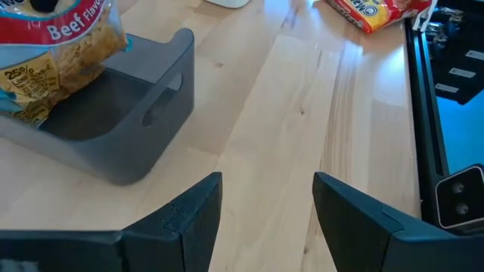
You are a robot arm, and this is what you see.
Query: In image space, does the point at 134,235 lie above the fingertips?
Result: no
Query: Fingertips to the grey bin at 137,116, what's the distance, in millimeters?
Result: about 109 mm
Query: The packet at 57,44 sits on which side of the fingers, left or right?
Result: left
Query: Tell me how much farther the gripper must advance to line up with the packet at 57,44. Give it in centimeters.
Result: about 11.1 cm
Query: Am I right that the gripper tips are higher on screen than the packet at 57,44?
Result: no
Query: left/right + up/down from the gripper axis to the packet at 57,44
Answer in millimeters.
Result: left 159 mm, up 60 mm
